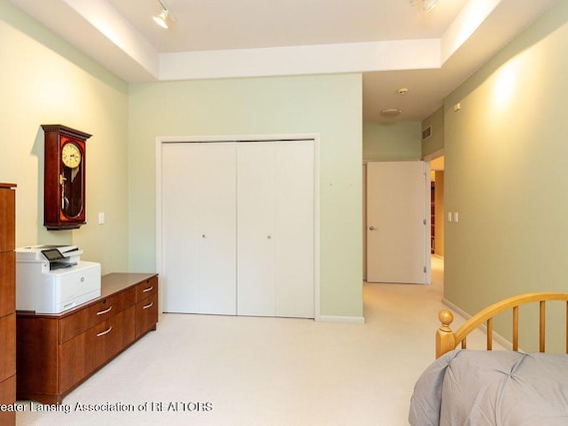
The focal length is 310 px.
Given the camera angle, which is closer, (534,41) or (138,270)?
(534,41)

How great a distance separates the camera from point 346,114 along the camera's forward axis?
11.0 ft

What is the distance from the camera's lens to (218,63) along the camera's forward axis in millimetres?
3379

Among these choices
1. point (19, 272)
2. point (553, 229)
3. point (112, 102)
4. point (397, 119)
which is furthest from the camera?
point (397, 119)

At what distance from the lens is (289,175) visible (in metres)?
3.44

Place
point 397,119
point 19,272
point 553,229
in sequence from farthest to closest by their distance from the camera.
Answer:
point 397,119 → point 553,229 → point 19,272

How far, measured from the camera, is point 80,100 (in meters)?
2.77

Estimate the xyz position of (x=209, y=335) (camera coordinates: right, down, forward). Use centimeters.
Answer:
(-73, 120, 297)

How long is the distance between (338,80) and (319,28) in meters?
0.56

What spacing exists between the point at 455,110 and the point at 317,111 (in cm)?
173

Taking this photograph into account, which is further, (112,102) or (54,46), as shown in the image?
(112,102)

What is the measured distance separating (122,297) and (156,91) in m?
2.33

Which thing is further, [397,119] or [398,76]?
[397,119]

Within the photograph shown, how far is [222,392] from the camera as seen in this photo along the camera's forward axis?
2059 millimetres

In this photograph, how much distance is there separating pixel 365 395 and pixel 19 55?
341 centimetres

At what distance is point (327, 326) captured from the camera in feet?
10.6

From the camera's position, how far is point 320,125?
337 cm

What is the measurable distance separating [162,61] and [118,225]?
1.91 metres

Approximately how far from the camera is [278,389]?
2101 millimetres

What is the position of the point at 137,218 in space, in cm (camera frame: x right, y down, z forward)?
(-172, 7, 353)

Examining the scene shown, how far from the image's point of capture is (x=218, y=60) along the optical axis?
3377mm

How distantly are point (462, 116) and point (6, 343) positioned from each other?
441 cm

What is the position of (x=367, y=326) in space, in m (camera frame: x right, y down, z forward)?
(0.87, 1.19, 3.25)
